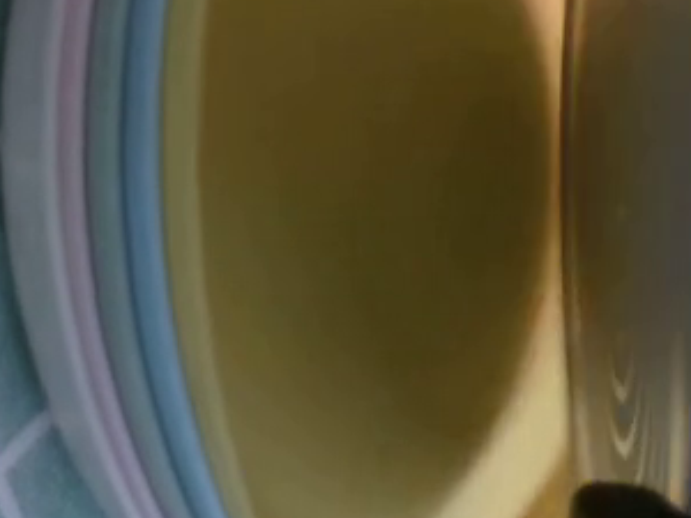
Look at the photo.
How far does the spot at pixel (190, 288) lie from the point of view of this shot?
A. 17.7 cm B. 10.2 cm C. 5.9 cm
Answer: A
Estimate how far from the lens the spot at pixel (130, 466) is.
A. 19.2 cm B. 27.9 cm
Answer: A
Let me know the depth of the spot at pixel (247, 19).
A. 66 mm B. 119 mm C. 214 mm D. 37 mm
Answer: C
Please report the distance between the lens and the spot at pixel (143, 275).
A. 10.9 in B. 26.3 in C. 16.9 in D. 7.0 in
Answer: D
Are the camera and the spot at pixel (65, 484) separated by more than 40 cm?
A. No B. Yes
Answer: A
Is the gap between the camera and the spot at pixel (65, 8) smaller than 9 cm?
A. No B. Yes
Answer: A
